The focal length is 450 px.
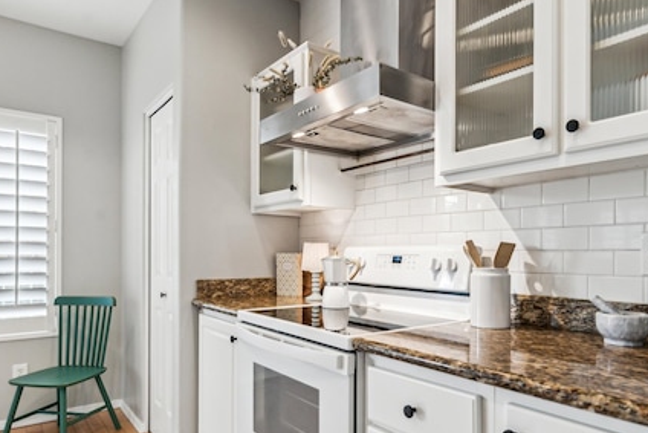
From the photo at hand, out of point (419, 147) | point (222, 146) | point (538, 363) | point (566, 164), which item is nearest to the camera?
point (538, 363)

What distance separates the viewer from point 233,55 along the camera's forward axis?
9.00ft

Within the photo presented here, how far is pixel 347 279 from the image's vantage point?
2208mm

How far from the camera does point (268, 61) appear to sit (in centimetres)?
287

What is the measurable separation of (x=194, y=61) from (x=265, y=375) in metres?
1.76

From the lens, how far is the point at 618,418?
2.48ft

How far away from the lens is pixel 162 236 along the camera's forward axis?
280 cm

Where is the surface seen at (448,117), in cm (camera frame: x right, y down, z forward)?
(44, -34, 156)

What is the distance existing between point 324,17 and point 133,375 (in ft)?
9.09

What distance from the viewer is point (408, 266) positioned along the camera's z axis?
1.97 m

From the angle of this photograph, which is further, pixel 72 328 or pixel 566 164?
pixel 72 328

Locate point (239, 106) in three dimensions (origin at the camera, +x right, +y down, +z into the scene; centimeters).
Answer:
(-49, -64, 274)

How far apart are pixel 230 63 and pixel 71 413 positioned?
2603mm

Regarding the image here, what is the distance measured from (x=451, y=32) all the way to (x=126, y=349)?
3179 millimetres

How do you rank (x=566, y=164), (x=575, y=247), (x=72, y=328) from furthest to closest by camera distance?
(x=72, y=328) → (x=575, y=247) → (x=566, y=164)

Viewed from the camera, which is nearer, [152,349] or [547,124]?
[547,124]

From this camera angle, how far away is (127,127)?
3.57 metres

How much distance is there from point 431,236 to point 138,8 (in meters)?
2.58

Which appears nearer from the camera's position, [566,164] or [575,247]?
[566,164]

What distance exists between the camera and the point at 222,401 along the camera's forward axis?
2156 mm

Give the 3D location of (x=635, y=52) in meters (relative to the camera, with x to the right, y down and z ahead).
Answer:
(0.79, -0.41, 1.13)

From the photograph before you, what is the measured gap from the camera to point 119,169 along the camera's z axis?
12.2 feet

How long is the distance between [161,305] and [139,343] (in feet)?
1.77
